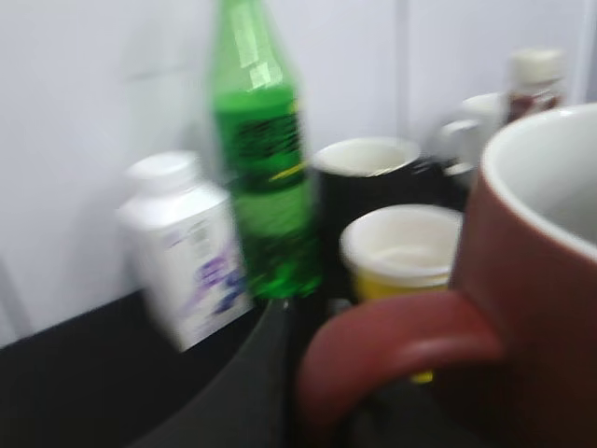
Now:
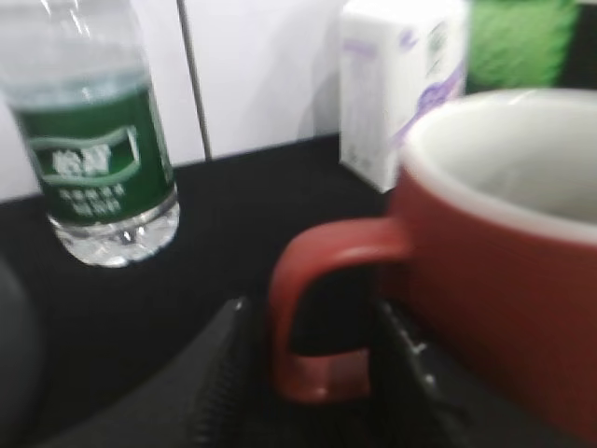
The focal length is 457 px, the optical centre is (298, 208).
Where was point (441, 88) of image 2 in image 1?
[213, 263]
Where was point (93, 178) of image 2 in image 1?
out of view
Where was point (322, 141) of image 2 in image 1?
[138, 296]
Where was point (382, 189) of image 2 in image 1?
[183, 347]
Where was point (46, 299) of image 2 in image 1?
out of view
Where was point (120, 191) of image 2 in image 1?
out of view
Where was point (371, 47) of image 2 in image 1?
[145, 245]
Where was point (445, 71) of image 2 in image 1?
[214, 251]
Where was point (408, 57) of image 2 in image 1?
[176, 251]
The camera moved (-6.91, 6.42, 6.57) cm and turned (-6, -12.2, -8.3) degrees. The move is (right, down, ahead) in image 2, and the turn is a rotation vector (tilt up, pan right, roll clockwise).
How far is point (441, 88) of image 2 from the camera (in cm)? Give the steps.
In image 1: (213, 263)
Lens distortion: small
With the camera's turn undone = (213, 263) rotated by (6, 12.2, 8.3) degrees = (308, 209)
Disparity in x = 308 - 441 = -133 px
Pixels from centre = 308 - 298 = 10 px
Depth = (focal length * move right - pixels from centre * move ahead) / disparity = (457 * (-6.91) - 10 * 6.57) / (-133) = (-3157.87 - 65.7) / (-133) = -3223.57 / (-133) = 24.2 cm
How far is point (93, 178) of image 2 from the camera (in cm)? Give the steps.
In image 1: out of view, so can't triangulate
Depth ~ 19.5 cm
